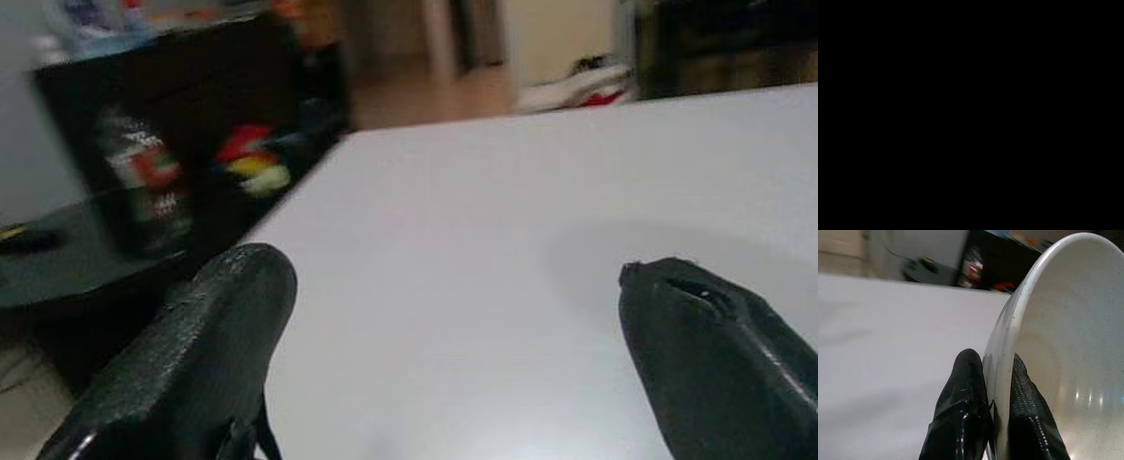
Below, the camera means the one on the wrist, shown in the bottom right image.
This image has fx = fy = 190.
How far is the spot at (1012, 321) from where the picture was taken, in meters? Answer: That's 0.062 m.
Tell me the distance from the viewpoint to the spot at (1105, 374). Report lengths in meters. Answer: 0.143 m.
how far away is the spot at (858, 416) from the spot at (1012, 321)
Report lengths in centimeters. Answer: Looks like 21.5 cm.
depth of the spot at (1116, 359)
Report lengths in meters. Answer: 0.138 m.
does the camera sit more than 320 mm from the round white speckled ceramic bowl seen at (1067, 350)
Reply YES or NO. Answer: NO
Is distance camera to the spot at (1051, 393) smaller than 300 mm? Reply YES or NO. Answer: YES
